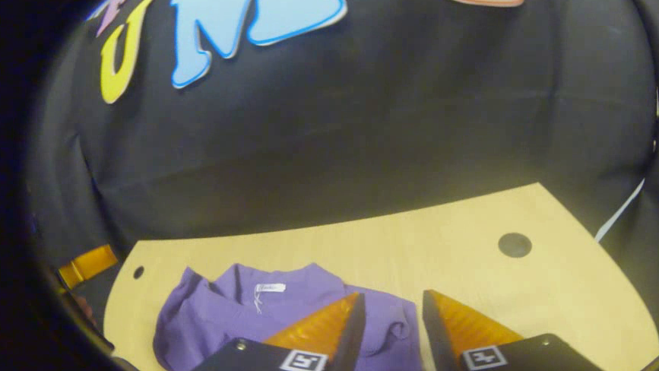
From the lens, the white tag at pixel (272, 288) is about 343 mm away.
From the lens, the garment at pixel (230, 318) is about 299 mm away.
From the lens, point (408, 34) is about 267 mm away.
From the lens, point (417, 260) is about 326 mm away.
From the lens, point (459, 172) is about 381 mm away.
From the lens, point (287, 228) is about 508 mm away.
